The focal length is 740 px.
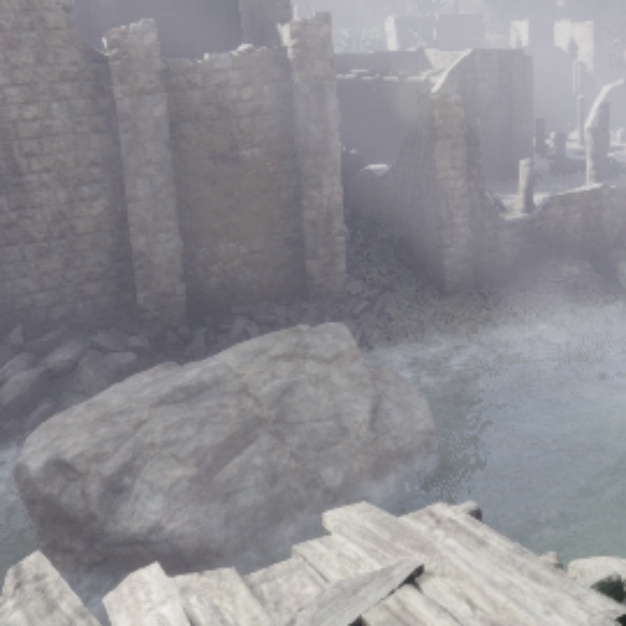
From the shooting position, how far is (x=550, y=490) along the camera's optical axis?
681 inches

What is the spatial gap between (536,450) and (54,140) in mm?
15431

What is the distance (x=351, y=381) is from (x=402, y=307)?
27.3 ft

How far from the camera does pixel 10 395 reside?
20.8 m

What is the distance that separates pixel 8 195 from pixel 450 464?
45.4 ft

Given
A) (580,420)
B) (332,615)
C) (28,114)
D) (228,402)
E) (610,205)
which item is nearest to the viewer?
(332,615)

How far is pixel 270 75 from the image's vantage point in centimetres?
2262

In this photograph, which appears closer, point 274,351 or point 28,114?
point 274,351

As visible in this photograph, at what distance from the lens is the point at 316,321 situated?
2452cm

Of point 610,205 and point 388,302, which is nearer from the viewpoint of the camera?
point 388,302

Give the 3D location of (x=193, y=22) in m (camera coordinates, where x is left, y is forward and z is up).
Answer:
(4.76, 30.40, 11.92)

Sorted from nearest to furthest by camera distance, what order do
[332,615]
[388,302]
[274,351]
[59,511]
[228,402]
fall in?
[332,615], [59,511], [228,402], [274,351], [388,302]

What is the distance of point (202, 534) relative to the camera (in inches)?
585

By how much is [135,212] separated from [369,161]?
25.3 meters

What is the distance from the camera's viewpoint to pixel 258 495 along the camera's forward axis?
1577 centimetres

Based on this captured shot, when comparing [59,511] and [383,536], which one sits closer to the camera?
[383,536]

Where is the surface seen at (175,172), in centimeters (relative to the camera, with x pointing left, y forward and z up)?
(390, 2286, 426)

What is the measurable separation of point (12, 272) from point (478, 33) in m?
43.9

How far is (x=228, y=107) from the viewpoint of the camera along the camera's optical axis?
74.3 ft

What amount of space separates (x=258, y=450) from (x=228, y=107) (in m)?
11.1

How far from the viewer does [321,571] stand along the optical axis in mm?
6674

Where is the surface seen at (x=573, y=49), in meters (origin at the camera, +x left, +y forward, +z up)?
(-24.26, 63.79, 24.63)

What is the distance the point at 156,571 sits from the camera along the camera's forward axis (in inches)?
289
